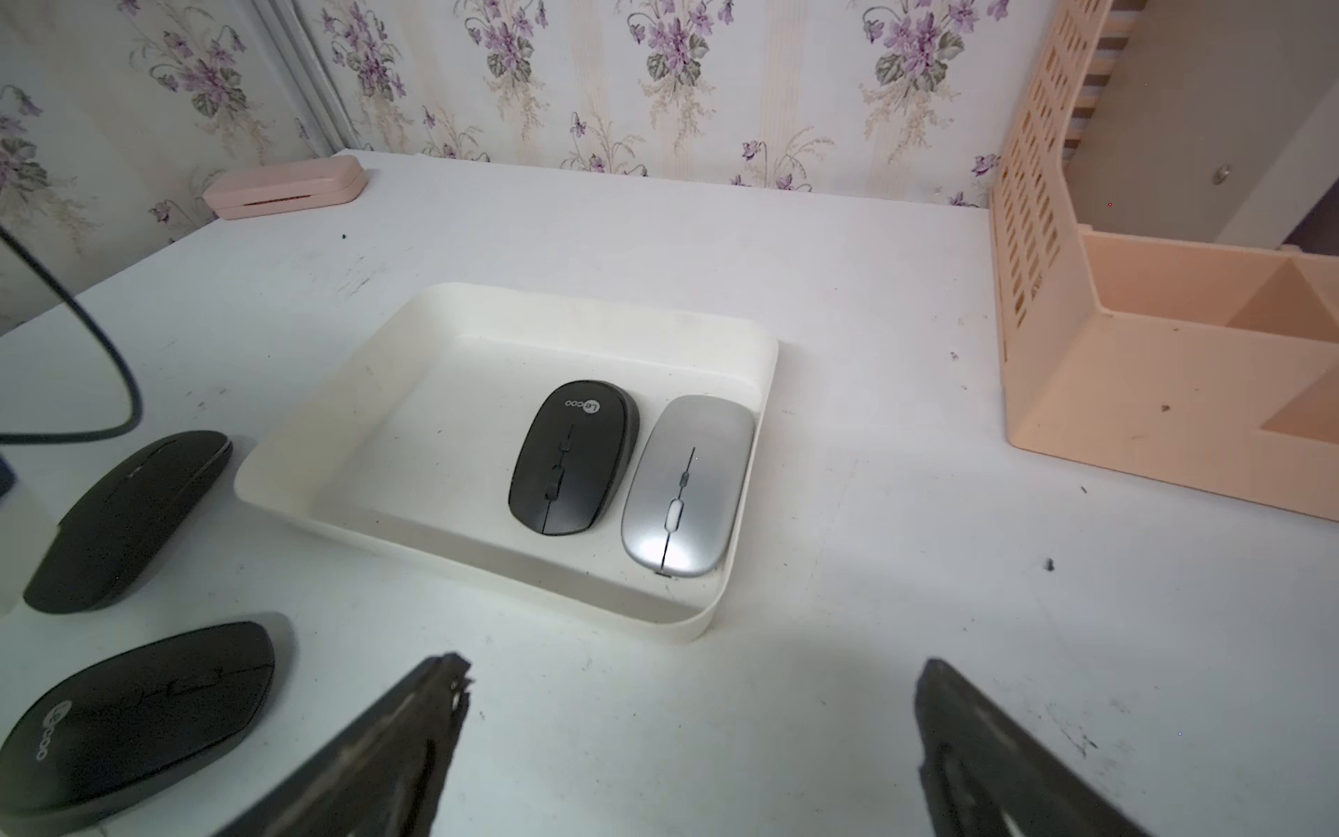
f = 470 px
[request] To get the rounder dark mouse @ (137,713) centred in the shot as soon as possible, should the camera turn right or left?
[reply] left
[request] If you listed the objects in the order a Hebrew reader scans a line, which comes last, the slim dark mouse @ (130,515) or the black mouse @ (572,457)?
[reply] the slim dark mouse
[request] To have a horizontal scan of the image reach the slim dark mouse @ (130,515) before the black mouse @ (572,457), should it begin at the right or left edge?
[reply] left
